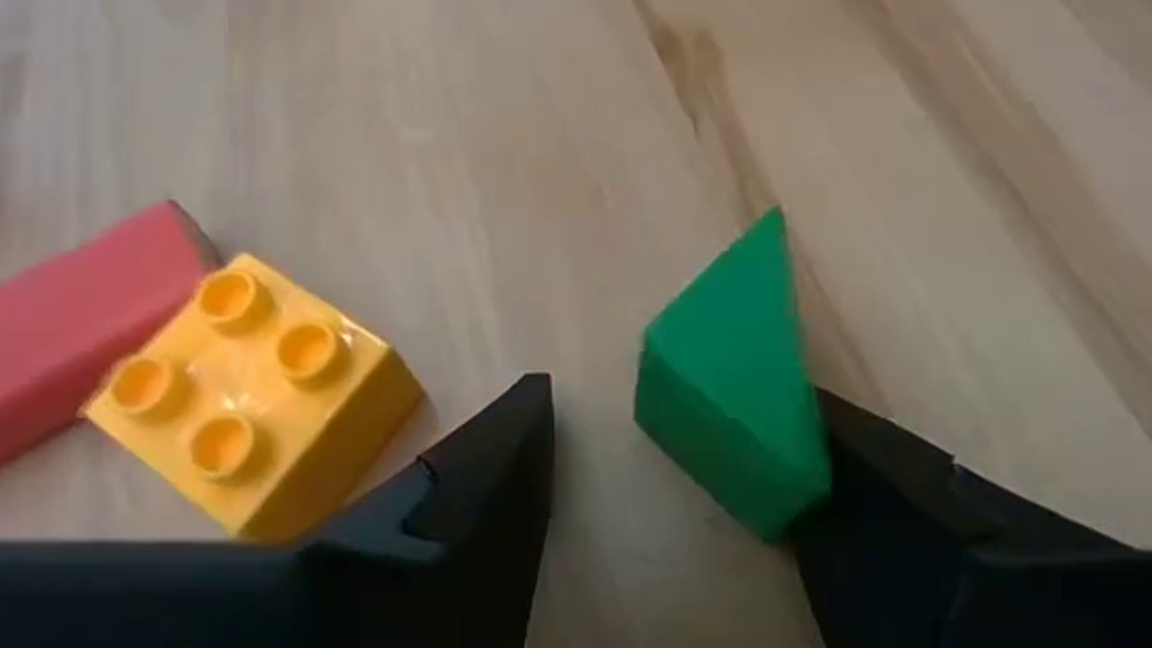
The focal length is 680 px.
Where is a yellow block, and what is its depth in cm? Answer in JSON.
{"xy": [256, 396], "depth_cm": 9.5}
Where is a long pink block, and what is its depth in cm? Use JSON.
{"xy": [40, 348], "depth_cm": 10.5}
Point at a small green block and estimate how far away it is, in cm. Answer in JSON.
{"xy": [734, 381], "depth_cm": 8.8}
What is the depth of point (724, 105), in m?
0.14
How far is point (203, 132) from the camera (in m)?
0.14
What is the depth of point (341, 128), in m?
0.14
